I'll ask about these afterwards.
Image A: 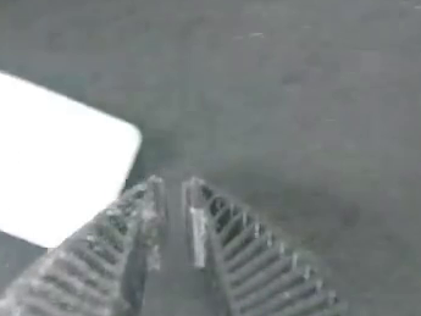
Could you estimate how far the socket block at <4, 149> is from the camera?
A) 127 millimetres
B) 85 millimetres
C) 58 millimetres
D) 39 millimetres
A
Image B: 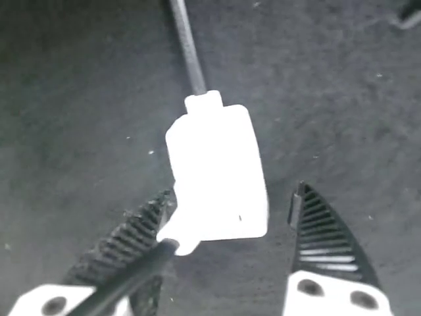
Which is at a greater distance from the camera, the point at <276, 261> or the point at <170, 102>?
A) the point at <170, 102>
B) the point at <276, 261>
B
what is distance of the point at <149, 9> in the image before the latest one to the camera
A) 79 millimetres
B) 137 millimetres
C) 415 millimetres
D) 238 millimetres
B
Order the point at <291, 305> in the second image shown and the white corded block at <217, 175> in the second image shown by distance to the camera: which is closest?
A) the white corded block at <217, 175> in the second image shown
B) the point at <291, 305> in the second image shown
B
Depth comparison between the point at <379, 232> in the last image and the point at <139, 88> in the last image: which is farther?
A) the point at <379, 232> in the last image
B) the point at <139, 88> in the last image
A
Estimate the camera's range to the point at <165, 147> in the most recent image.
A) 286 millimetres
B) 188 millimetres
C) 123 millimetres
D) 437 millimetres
C
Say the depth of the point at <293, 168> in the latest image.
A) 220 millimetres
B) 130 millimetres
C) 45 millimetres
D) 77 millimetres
B
